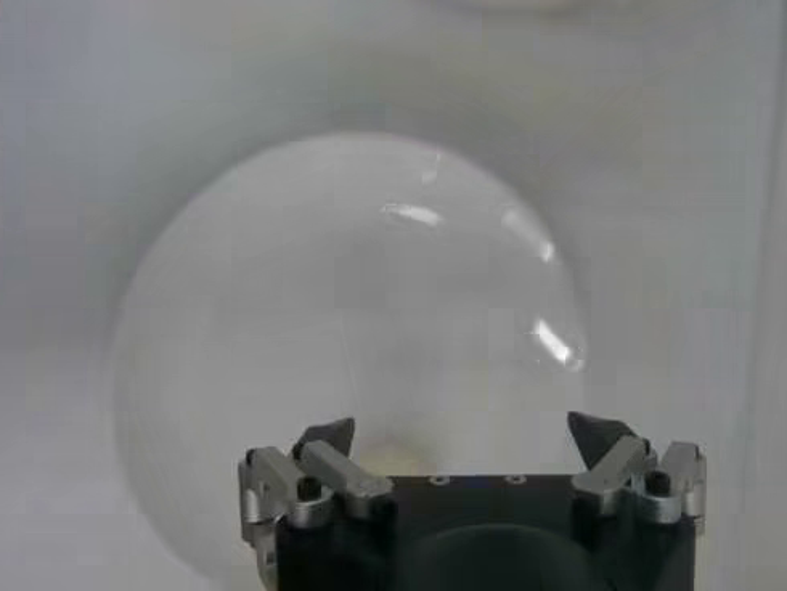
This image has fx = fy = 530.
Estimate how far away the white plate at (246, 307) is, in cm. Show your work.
Real size ~ 30.6 cm
Edge pixels: (118, 423), (561, 258)
Apparent size = sqrt((561 - 118)**2 + (423 - 258)**2) = 473 px
Distance = focal length * real size / apparent size = 530 * 30.6 / 473 = 34.3 cm
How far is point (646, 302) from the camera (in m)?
0.445
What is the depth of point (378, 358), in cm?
36.6
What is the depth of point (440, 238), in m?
0.373
